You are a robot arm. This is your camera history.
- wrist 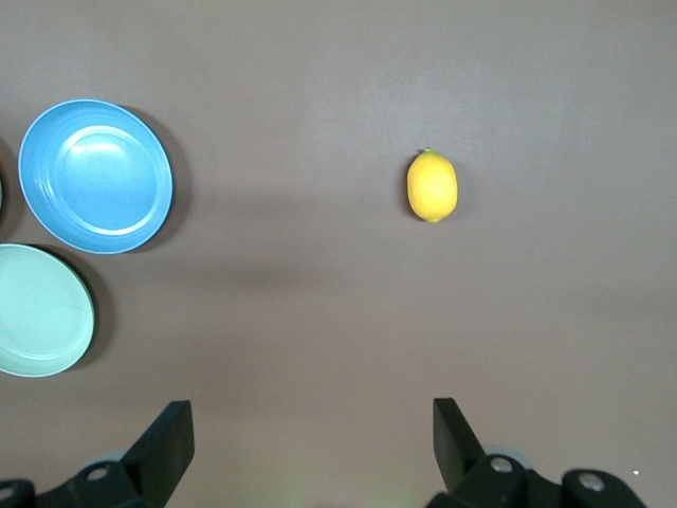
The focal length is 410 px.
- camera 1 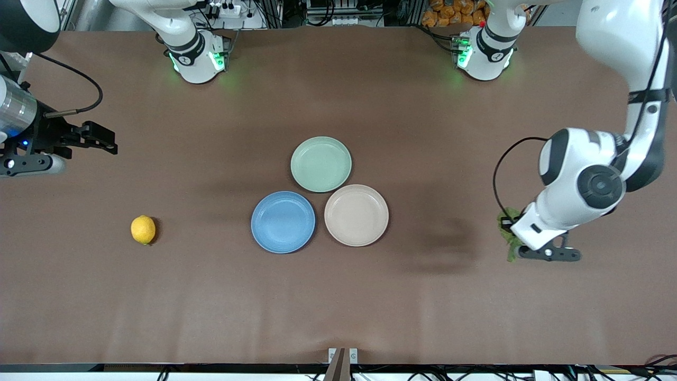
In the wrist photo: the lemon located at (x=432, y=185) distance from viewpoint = 49.1 centimetres
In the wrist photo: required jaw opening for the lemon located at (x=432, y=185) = 6.2 centimetres
